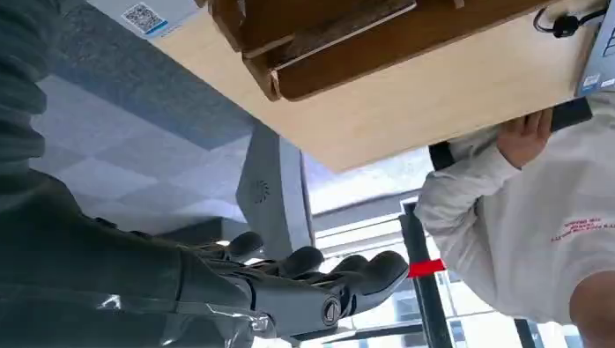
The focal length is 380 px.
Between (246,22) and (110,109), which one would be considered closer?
(246,22)

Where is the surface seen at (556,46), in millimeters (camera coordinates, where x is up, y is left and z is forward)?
(144, -280, 427)

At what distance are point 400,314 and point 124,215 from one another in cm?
244.4

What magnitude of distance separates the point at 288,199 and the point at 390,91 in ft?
3.09

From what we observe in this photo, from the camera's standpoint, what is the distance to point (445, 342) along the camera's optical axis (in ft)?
9.97

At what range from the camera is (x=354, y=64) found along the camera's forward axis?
191mm

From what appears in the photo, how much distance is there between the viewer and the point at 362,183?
292.5 centimetres

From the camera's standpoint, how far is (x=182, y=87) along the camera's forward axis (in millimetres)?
1517

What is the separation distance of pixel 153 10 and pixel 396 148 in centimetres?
44.9

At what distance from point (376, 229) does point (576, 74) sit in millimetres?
3240

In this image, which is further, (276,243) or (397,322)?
(397,322)

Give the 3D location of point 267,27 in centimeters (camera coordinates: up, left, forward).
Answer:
(7.1, 2.0, 18.4)

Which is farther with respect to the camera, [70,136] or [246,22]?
[70,136]

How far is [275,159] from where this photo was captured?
1380 millimetres

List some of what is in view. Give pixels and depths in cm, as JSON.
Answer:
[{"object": "QR code", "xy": [144, 12], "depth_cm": 26.6}]

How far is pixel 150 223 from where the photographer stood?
287.0 centimetres

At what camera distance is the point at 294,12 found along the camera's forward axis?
180 millimetres

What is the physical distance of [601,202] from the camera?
0.69m
